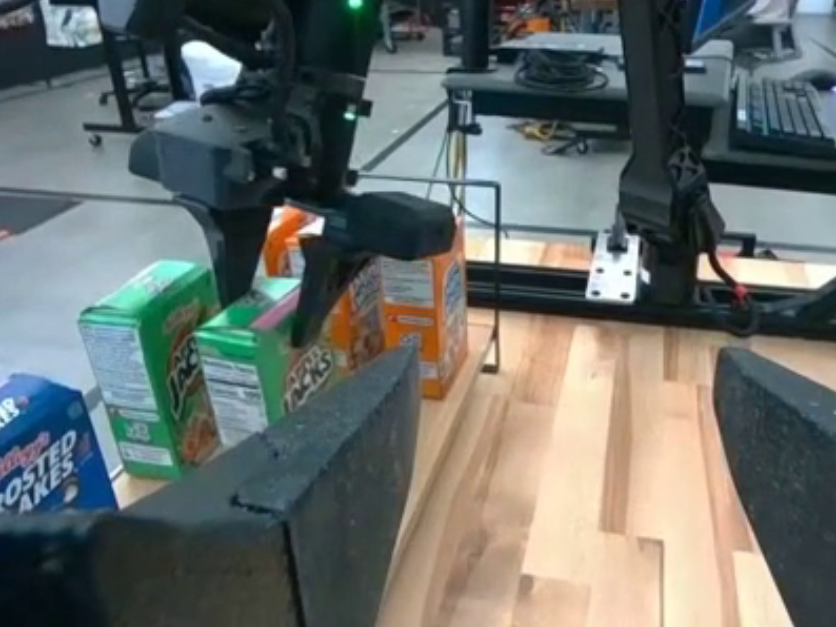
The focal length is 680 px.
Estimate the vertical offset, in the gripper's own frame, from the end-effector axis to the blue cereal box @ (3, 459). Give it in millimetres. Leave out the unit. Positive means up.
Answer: -127
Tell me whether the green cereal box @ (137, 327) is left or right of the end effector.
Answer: left
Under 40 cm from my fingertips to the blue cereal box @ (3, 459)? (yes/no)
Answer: yes
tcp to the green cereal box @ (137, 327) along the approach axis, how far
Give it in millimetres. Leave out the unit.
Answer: 250
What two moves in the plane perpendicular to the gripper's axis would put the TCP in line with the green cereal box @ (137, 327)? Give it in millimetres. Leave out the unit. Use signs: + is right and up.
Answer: [-220, -113]
